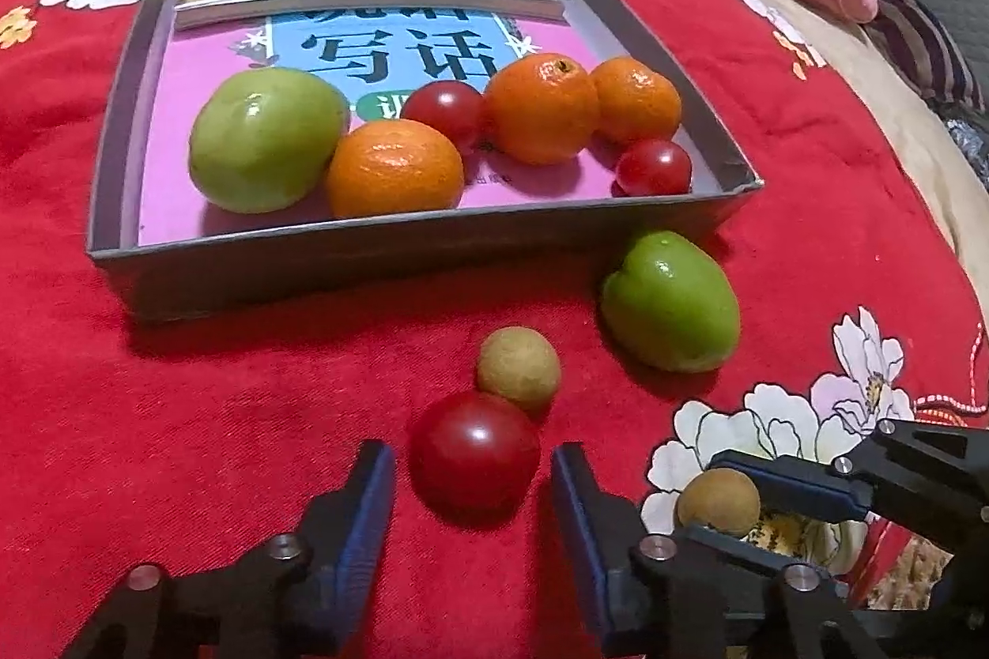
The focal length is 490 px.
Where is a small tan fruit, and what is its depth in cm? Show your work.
Pixel: (519, 367)
Edge pixels: (481, 347), (559, 384)
Apparent size = √((559 − 481)² + (384 − 347)²) = 86 px
Physical size ≈ 2.4 cm
Distance = focal length × physical size / apparent size = 490 × 2.4 / 86 = 13.7 cm
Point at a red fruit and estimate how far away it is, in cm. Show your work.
Pixel: (471, 449)
Edge pixels: (410, 439), (534, 473)
Apparent size = √((534 − 410)² + (473 − 439)²) = 129 px
Physical size ≈ 3.3 cm
Distance = focal length × physical size / apparent size = 490 × 3.3 / 129 = 12.5 cm
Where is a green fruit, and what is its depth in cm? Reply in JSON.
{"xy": [265, 135], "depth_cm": 10.8}
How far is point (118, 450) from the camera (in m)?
0.098
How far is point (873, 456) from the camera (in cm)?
12.4
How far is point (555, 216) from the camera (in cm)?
13.2
